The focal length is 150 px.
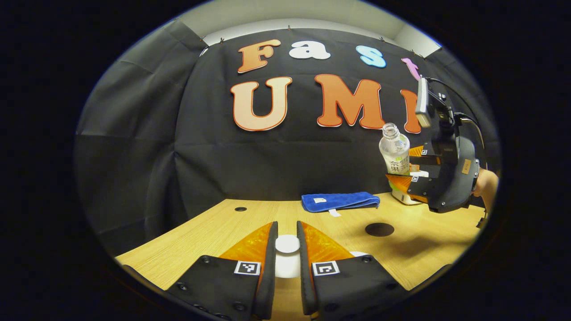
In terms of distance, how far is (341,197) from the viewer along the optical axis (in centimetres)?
59.9

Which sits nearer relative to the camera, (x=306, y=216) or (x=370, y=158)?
(x=306, y=216)

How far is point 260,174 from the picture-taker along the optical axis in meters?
0.659

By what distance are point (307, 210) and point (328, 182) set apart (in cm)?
19.0

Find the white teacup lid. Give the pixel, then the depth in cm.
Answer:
[287, 244], 10.3 cm

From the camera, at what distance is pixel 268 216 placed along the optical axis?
51.2cm

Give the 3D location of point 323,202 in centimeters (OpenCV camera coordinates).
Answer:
(16.0, 19.3, 58.2)

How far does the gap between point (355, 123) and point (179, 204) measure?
1.010m

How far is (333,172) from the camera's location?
0.647m

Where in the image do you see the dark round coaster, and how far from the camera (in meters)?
(379, 229), 0.319 meters

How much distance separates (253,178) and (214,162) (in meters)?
0.215

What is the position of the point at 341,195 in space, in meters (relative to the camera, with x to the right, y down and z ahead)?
(0.261, 0.171, 0.630)

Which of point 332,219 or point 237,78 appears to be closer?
point 332,219

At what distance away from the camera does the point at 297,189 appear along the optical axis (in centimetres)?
67.4

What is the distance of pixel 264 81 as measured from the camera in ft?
1.925

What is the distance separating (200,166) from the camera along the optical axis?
62.7cm

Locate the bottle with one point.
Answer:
[394, 152]

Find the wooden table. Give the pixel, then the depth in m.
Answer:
(312, 217), 0.496 m

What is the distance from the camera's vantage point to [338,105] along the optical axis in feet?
1.883

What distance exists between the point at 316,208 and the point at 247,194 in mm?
344

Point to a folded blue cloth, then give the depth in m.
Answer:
(340,201), 0.561 m
